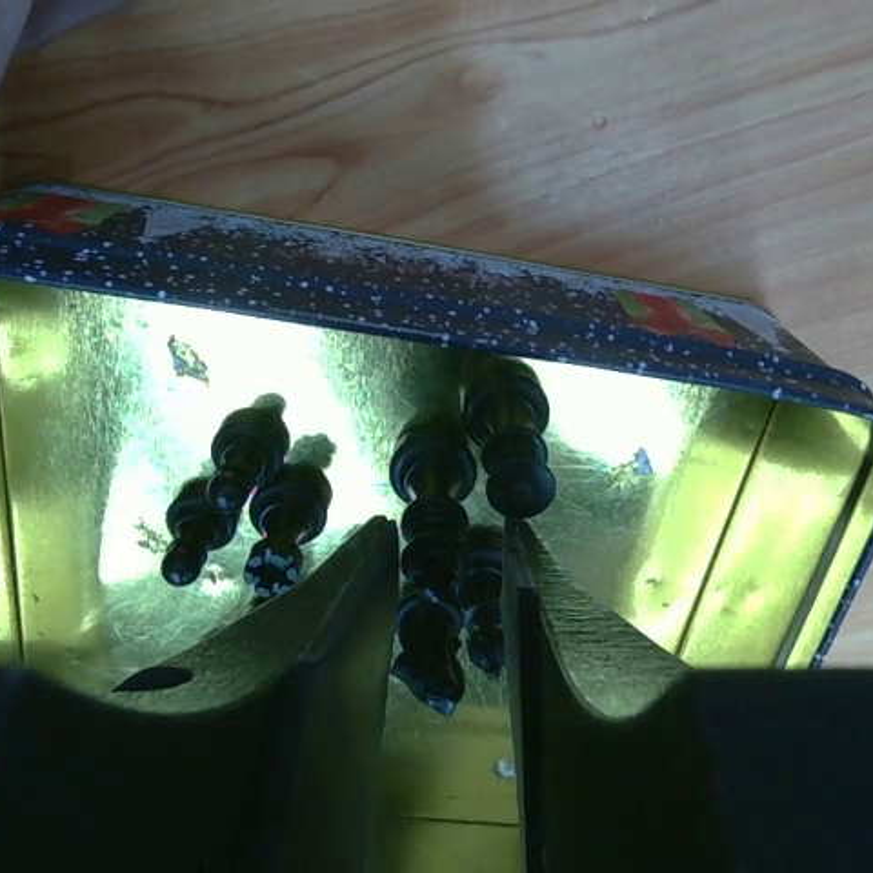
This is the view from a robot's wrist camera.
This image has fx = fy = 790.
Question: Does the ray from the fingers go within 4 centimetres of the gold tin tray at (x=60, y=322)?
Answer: No.

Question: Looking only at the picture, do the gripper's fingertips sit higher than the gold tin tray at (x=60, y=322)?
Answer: No.

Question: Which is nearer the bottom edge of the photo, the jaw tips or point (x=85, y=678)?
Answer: Point (x=85, y=678) is closer to the bottom edge than the jaw tips.

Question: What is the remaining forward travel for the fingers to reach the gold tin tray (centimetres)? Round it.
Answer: The along-axis distance from the fingertips to the gold tin tray works out to 4 centimetres.

